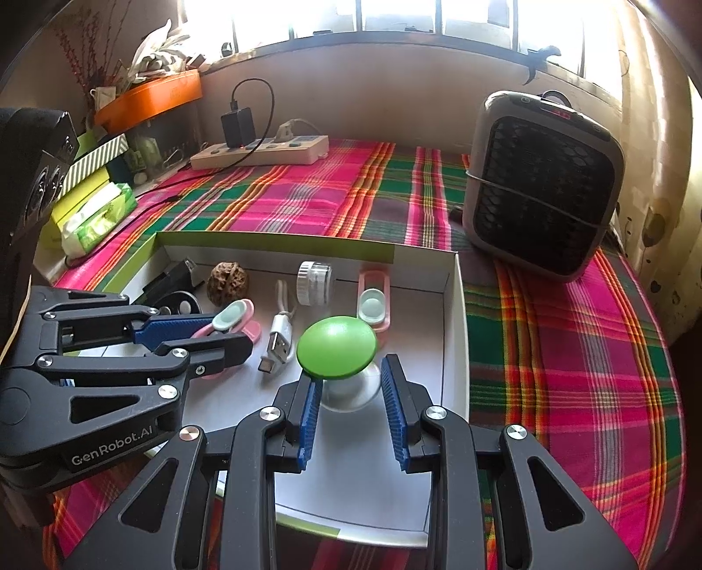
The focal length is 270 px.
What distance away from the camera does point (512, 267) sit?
0.19m

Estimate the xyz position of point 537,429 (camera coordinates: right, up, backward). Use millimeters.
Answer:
(102, -73, -106)

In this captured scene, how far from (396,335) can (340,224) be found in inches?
4.86

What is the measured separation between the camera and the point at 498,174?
0.15 meters

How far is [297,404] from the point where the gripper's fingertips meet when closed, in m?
0.05

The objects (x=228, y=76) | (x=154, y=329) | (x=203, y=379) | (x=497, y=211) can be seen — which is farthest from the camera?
(x=228, y=76)

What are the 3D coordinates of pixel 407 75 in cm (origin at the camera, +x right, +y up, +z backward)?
(10.0, 37.4, -34.1)

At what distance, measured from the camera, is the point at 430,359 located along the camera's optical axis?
141mm

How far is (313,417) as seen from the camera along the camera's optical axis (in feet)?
0.29

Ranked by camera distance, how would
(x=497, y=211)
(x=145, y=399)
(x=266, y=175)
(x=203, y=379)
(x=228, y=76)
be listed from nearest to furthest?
1. (x=145, y=399)
2. (x=203, y=379)
3. (x=497, y=211)
4. (x=266, y=175)
5. (x=228, y=76)

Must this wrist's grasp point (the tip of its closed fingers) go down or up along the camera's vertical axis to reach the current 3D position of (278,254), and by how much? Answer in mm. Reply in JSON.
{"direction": "up", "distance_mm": 63}

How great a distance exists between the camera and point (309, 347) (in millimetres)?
106

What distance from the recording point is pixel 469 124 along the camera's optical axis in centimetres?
36.8

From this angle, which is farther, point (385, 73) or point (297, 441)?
point (385, 73)

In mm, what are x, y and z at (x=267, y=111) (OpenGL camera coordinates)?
(-168, 376, -445)

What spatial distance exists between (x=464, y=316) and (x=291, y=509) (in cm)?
12.0

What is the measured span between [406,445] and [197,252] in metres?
0.21

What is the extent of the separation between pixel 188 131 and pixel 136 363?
627 mm

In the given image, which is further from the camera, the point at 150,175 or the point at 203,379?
the point at 150,175

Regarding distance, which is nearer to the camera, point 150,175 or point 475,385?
point 475,385

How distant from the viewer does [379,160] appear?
0.35 metres

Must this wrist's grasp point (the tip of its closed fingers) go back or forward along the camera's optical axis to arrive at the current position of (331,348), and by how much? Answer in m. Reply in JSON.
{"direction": "back", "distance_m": 0.024}

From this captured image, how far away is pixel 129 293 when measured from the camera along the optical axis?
168mm

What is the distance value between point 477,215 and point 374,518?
0.20 meters

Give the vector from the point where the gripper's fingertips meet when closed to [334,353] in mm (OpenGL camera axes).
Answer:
(-7, 13, 26)

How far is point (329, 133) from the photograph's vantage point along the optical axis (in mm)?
454

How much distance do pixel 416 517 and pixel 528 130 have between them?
22.1 cm
